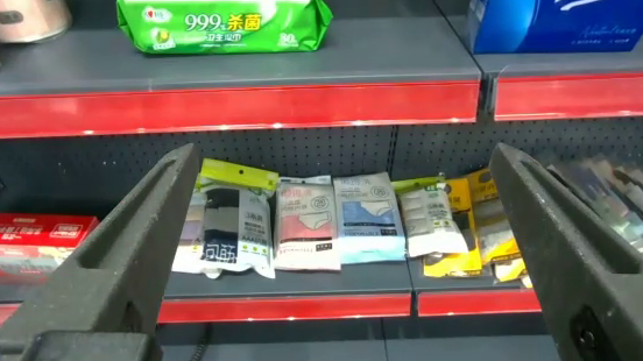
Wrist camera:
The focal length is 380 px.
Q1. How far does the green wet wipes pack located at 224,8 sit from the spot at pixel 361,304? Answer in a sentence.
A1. The estimated distance from the green wet wipes pack located at 224,8 to the spot at pixel 361,304 is 51.7 centimetres.

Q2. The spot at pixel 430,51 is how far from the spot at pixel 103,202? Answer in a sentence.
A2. The segment joining the spot at pixel 103,202 and the spot at pixel 430,51 has a length of 77.3 centimetres.

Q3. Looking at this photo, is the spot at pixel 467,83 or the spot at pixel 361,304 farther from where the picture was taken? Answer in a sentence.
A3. Of the spot at pixel 467,83 and the spot at pixel 361,304, the more distant from the viewpoint is the spot at pixel 361,304.

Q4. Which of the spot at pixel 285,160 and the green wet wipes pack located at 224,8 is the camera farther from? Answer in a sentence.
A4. Between the spot at pixel 285,160 and the green wet wipes pack located at 224,8, the one lying at greater depth is the spot at pixel 285,160.

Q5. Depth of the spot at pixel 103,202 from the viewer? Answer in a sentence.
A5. The estimated depth of the spot at pixel 103,202 from the camera is 84.3 centimetres.

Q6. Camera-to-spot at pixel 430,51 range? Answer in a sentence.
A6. In this image, the depth of the spot at pixel 430,51 is roughly 39.0 centimetres.

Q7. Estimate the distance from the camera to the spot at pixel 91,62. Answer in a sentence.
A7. From where the picture was taken, the spot at pixel 91,62 is about 39.0 centimetres away.

